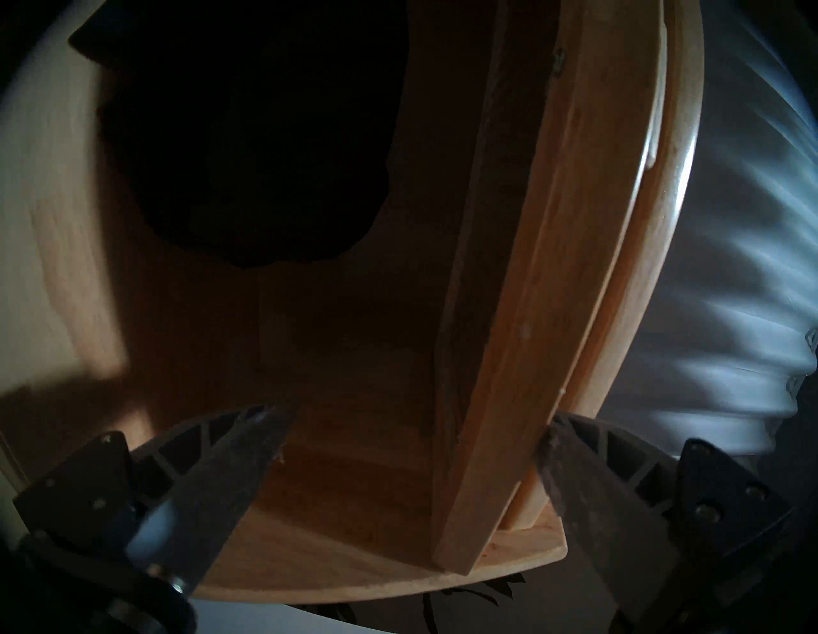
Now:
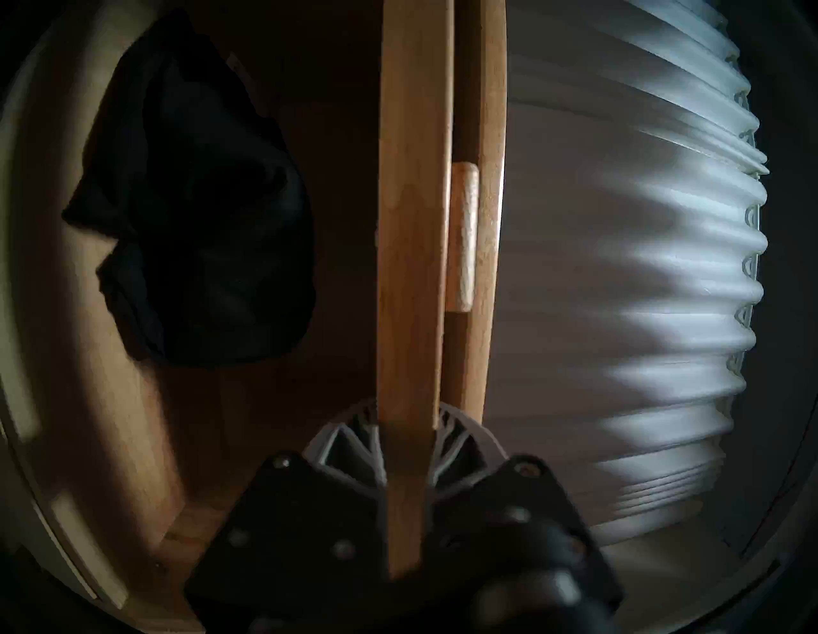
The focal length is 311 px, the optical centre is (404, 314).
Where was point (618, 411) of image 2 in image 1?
[675, 405]
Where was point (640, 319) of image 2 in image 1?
[725, 313]
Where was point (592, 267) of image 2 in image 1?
[690, 242]
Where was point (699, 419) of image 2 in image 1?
[748, 434]
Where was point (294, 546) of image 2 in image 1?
on the gripper
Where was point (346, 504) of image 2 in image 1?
on the gripper
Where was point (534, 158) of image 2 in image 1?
hidden
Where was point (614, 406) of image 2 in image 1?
[673, 399]
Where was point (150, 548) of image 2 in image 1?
hidden
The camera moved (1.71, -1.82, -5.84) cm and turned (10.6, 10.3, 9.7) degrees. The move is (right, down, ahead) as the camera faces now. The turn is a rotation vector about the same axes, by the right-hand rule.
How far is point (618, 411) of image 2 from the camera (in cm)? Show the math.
Match in image 1: (675, 405)
Lens distortion: too large to triangulate
Depth ≈ 122.0 cm
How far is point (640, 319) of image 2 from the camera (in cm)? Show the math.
Match in image 1: (725, 313)
Lens distortion: too large to triangulate
Depth ≈ 116.2 cm
